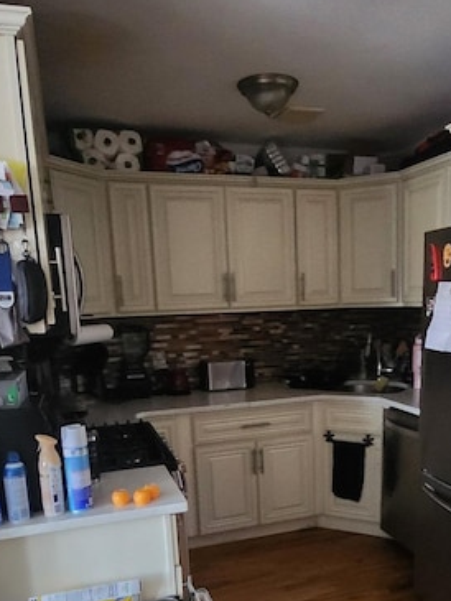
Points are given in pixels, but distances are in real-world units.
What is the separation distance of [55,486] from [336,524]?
2.22 meters

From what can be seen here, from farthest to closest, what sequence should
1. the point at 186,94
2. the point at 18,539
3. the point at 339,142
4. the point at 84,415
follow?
1. the point at 339,142
2. the point at 186,94
3. the point at 84,415
4. the point at 18,539

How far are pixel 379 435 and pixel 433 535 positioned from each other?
868 mm

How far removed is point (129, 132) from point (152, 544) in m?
2.42

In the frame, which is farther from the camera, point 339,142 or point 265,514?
point 339,142

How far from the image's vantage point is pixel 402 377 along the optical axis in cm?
348

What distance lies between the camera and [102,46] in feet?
7.80

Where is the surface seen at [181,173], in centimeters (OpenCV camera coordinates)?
(-23, -67, 337)

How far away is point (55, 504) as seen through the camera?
148 centimetres

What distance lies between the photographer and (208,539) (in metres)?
3.08

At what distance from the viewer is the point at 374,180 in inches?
137

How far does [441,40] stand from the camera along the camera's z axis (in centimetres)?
233

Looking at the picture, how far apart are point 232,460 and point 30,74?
2.07 m

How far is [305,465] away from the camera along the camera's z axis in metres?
3.17

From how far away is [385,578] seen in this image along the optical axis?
2568 mm

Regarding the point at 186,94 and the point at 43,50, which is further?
the point at 186,94

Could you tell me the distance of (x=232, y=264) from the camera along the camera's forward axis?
3437mm

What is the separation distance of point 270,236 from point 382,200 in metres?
0.72

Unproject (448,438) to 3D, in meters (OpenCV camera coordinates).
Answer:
(0.89, 0.56, 2.08)

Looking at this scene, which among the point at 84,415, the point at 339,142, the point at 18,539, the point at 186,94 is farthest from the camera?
the point at 339,142

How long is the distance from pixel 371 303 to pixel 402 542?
1467 mm

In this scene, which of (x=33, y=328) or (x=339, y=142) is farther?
(x=339, y=142)

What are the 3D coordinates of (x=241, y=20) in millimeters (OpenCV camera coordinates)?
(69, -951, 2174)
